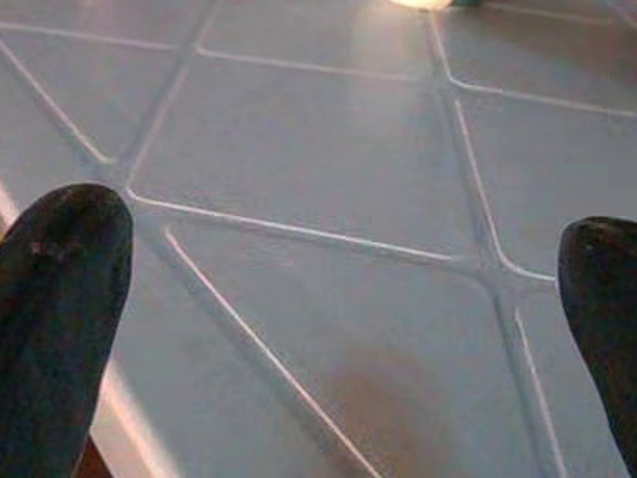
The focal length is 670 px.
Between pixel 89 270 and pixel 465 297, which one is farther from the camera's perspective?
pixel 465 297

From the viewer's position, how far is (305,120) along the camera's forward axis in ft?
0.79

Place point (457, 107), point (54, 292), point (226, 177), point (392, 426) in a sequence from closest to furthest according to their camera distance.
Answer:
point (54, 292), point (392, 426), point (226, 177), point (457, 107)

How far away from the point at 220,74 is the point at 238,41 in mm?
35

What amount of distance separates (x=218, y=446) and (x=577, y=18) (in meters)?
0.30

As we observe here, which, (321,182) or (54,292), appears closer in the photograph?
(54,292)

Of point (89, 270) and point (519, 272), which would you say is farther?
point (519, 272)

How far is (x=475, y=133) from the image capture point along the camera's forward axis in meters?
0.24

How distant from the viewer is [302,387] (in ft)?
0.48

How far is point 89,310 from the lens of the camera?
8.3 centimetres

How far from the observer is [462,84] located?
27.3 centimetres

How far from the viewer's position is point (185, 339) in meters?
0.16

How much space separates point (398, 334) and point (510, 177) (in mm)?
84

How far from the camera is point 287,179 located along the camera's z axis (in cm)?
20.9

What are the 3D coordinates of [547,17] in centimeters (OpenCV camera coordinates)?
(12.0, -11.6, 34.6)

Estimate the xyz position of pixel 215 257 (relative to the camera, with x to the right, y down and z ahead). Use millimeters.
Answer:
(-27, 5, 179)

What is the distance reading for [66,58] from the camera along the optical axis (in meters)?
0.27

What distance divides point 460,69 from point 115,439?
0.678 feet

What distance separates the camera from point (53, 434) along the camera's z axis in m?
0.07

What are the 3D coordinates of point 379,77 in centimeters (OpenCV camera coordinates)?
(2.5, -6.6, 27.2)

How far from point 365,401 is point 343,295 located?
33 mm

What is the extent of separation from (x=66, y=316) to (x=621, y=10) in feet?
1.22

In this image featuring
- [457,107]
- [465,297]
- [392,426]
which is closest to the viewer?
[392,426]
